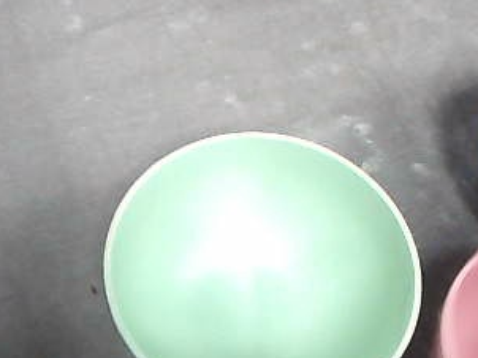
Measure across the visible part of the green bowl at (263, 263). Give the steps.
True span: about 14.7 cm
Edge pixels: (105, 278), (420, 278)
Apparent span = 420 - 105 = 315 px
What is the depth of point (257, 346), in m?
0.394
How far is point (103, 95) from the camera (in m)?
0.478
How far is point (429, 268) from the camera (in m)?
0.437
